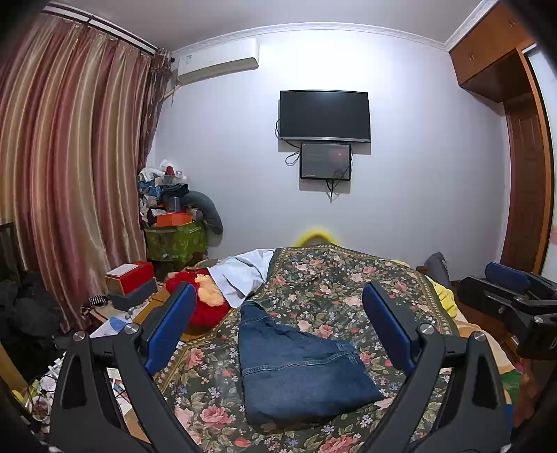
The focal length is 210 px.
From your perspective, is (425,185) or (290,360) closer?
(290,360)

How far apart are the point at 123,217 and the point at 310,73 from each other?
201.7 cm

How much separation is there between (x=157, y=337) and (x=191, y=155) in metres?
2.108

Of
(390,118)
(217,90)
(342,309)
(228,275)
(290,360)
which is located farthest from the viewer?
(217,90)

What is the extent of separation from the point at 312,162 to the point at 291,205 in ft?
1.327

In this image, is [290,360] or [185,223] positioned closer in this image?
[290,360]

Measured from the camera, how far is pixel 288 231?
6.056 ft

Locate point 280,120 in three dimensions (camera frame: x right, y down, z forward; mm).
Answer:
(13, -854, 1612)

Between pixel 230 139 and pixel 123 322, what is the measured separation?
5.393 ft

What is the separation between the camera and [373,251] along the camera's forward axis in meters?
1.727

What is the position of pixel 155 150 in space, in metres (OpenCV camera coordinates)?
(-1.341, -0.799, 1.952)

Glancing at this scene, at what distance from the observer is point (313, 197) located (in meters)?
1.746

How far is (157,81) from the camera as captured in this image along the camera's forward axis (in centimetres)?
159.5

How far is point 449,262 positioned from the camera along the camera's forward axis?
61.93 inches

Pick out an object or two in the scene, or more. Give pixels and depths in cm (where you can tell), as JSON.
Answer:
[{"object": "television", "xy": [324, 115], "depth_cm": 153.3}, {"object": "curtain", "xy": [70, 174]}, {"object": "floral bedspread", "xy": [334, 279], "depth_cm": 87.6}, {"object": "red plush toy", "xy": [202, 303], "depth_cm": 65.8}, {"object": "wooden wardrobe", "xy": [519, 174]}, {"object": "white garment", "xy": [244, 272], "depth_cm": 88.5}]

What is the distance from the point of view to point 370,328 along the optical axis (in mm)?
535

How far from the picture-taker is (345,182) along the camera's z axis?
65.60 inches

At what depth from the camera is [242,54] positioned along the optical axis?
145.4 centimetres
